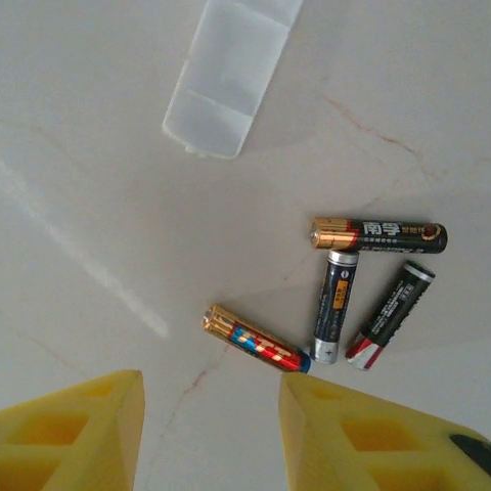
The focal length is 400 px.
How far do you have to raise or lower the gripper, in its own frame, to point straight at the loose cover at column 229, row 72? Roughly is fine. up: 6 centimetres
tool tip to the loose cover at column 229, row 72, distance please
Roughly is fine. 9 centimetres
